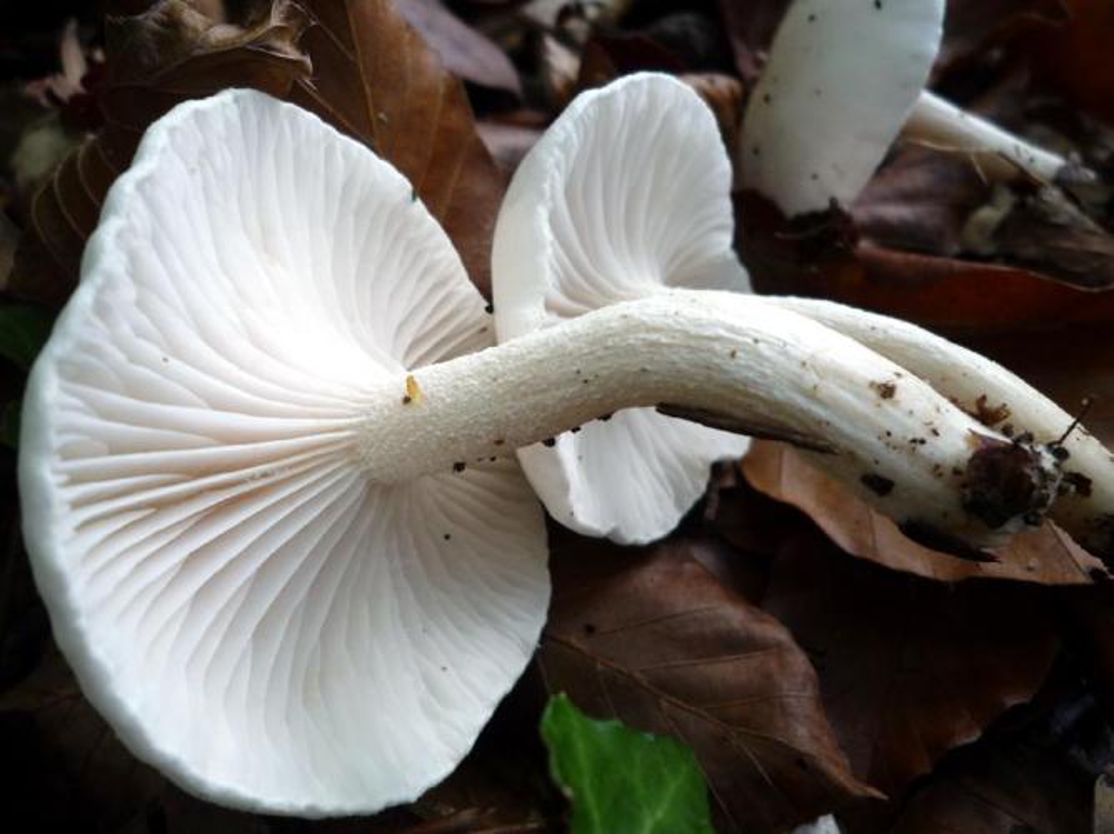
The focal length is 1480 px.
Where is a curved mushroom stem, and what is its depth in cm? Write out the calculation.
Location: (732, 391)
Edges: (387, 381), (1058, 461)
Apparent span = sqrt((1058 - 387)^2 + (461 - 381)^2) = 676 px
Real span ≈ 5.5 cm
Distance from the camera = focal length * real span / apparent span = 1480 * 5.5 / 676 = 12.0 cm
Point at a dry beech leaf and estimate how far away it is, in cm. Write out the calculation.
Location: (893, 544)
Edges: (746, 474), (1103, 574)
Apparent span = sqrt((1103 - 746)^2 + (574 - 474)^2) = 371 px
Real span ≈ 3.6 cm
Distance from the camera = focal length * real span / apparent span = 1480 * 3.6 / 371 = 14.4 cm
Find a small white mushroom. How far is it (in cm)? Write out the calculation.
Location: (379, 449)
Edges: (29, 499), (1038, 449)
Apparent span = sqrt((1038 - 29)^2 + (499 - 449)^2) = 1010 px
Real span ≈ 8.1 cm
Distance from the camera = focal length * real span / apparent span = 1480 * 8.1 / 1010 = 11.9 cm
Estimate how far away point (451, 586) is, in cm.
13.1
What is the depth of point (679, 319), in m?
0.122
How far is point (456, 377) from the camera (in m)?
0.125
